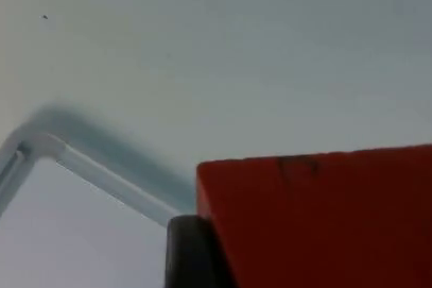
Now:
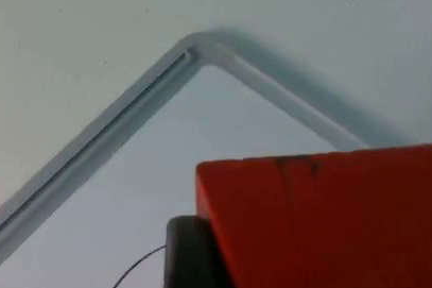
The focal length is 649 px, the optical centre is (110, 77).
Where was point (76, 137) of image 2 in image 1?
out of view
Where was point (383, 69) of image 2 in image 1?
[201, 135]
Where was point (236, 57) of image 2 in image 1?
[66, 145]
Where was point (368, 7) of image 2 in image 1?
[184, 69]
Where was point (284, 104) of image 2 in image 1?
[116, 191]
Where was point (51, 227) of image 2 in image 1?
out of view
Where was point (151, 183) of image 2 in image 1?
out of view
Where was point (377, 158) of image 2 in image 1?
on the gripper
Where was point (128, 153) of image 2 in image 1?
out of view
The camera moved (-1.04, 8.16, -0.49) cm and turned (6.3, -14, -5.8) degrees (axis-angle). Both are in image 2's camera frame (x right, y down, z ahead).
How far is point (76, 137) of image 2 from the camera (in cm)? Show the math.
In image 1: out of view, so can't triangulate
Depth by eye ≈ 29.8 cm
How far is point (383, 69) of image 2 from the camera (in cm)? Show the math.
In image 1: (201, 135)
Lens distortion: small
Corrected for the turn = (201, 135) rotated by (-6.3, 14, 5.8) degrees = (364, 233)
Disparity in y = 233 - 69 = 164 px
Pixels from centre = 233 - 77 = 156 px
Depth = (focal length * move down - pixels from centre * move ahead) / disparity = (649 * 8.16 - 156 * (-0.49)) / 164 = (5295.84 - (-76.44)) / 164 = 5372.28 / 164 = 32.8 cm
